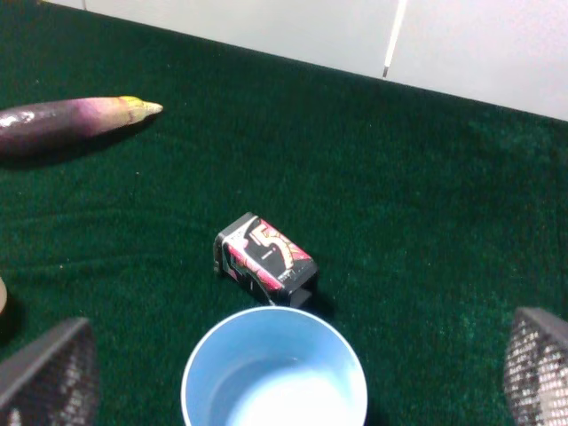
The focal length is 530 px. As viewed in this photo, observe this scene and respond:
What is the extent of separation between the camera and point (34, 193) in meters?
0.500

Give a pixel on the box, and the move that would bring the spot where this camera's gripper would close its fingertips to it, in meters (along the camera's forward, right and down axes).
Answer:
(264, 260), offset (0.294, -0.018, 0.004)

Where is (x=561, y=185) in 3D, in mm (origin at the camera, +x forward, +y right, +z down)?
(552, 285, -32)

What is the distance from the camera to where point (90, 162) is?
532 mm

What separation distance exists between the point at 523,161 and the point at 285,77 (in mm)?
287

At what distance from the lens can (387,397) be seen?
389mm

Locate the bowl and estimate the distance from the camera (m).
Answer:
[222,355], 0.358 m

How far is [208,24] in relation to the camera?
68.6cm

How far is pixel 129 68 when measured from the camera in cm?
64.4

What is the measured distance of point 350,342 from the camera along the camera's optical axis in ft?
1.370

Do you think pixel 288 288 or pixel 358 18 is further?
pixel 358 18

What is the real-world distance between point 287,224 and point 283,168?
3.00 inches

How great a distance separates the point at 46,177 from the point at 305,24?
13.53 inches

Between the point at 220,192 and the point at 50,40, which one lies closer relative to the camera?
the point at 220,192

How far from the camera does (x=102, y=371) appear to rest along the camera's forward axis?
1.276 ft

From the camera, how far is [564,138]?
60.3 centimetres

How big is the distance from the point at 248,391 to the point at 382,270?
0.533 feet

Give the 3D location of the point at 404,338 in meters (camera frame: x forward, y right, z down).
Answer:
(0.422, 0.096, 0.096)
